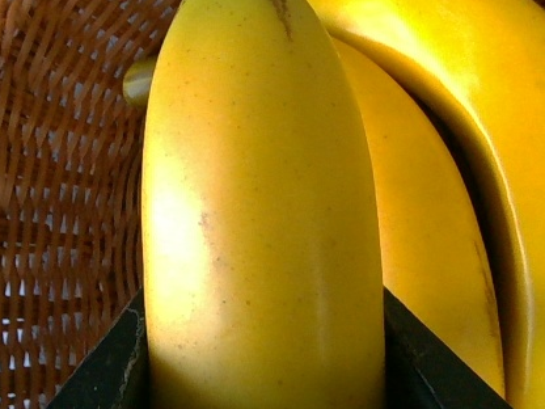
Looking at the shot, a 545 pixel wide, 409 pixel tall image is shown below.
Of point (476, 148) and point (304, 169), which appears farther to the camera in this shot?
point (476, 148)

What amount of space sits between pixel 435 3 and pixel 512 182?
0.054 meters

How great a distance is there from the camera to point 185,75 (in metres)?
0.077

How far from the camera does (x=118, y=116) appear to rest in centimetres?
19.8

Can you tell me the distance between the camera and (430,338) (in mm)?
86

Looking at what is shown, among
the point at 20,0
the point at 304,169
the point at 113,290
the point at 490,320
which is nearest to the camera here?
the point at 304,169

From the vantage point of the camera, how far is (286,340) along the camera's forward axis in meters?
0.070

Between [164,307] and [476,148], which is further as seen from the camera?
[476,148]

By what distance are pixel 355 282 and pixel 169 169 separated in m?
0.031

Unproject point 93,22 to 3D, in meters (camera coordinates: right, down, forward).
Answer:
(-0.064, -0.065, 0.180)

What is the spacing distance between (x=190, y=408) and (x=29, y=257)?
0.128 metres

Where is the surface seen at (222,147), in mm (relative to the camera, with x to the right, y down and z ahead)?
(-7, -8, 73)

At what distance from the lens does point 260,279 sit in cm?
7.0

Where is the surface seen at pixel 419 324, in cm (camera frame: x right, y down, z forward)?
(2.4, 2.0, 8.9)

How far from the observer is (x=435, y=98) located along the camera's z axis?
148 mm

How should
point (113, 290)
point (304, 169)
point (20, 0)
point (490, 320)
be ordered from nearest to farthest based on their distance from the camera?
point (304, 169)
point (490, 320)
point (20, 0)
point (113, 290)

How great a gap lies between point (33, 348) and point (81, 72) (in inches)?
3.92

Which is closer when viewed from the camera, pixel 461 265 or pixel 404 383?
pixel 404 383

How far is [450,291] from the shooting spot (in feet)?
0.439

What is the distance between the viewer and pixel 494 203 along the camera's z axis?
0.140 meters

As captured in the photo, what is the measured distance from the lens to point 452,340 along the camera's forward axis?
0.132 m

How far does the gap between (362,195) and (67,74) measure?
144 millimetres
